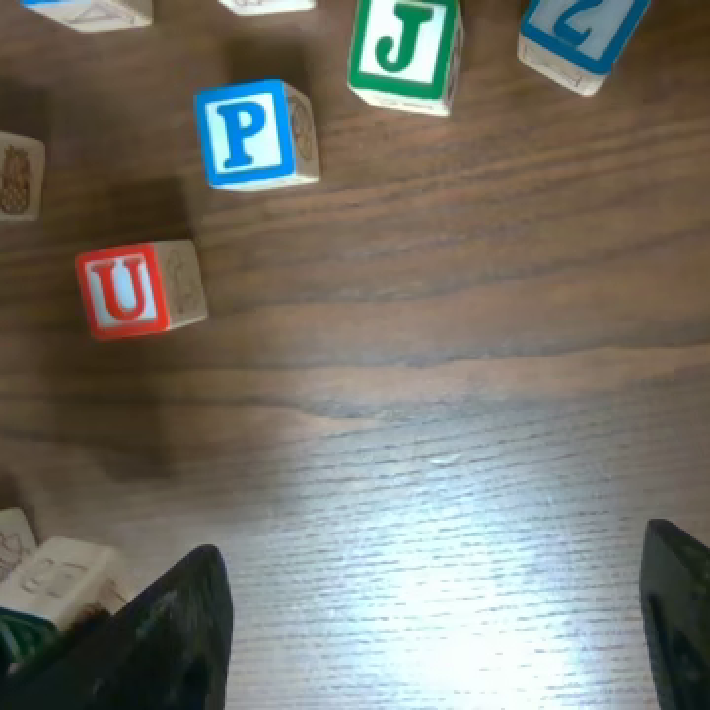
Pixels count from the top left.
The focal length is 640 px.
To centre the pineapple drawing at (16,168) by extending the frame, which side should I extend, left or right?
left
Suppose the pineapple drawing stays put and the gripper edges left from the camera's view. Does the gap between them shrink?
yes
